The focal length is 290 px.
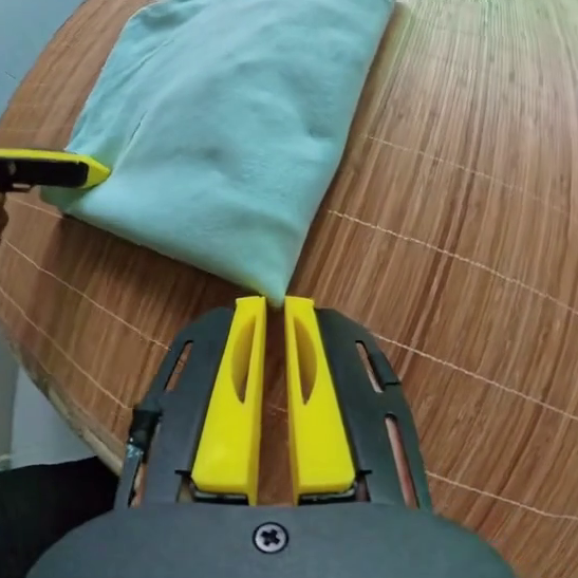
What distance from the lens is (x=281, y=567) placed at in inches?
1.49

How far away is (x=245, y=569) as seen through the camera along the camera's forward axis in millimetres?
37

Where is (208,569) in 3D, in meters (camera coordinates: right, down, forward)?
(-0.014, 0.050, 0.037)

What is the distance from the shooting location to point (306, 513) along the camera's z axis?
0.047 metres

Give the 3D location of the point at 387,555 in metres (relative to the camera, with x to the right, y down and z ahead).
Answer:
(0.019, 0.049, 0.039)

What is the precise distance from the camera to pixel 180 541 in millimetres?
40

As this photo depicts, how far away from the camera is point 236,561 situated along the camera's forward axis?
0.038 meters

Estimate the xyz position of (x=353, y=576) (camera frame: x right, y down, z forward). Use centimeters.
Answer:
(1.2, 5.1, 3.6)

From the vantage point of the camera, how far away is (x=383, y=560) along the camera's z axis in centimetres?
3.8

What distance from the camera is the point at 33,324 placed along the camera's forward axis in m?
0.309

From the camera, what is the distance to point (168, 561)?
0.120ft

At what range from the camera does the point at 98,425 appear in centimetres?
25.6
